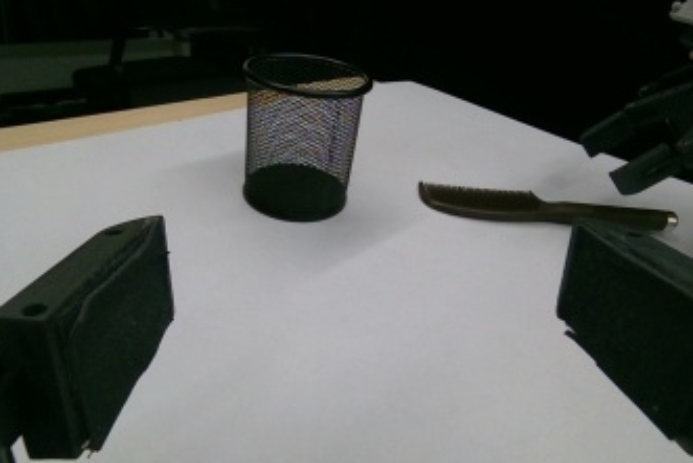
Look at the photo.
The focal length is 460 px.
To centre the long dark brown utensil at (461, 202) in the frame, would a right or left pan of the camera help?
(A) right
(B) left
(A)
Of the cup at (292, 191) and the long dark brown utensil at (461, 202), how many sit further right in the photo than the long dark brown utensil at (461, 202): one or none?
(A) one
(B) none
(B)
